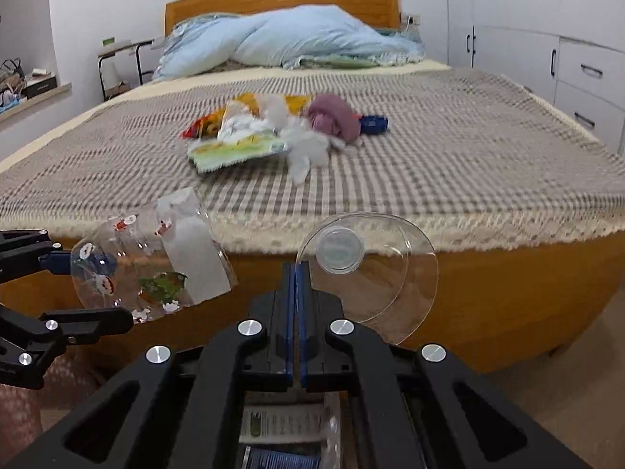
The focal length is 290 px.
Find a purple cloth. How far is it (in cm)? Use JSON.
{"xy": [331, 115], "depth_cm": 36.3}
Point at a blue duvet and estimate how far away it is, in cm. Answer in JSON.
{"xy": [298, 39], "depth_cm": 117.9}
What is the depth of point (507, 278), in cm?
24.2
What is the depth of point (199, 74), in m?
1.556
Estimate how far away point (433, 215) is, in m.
0.245
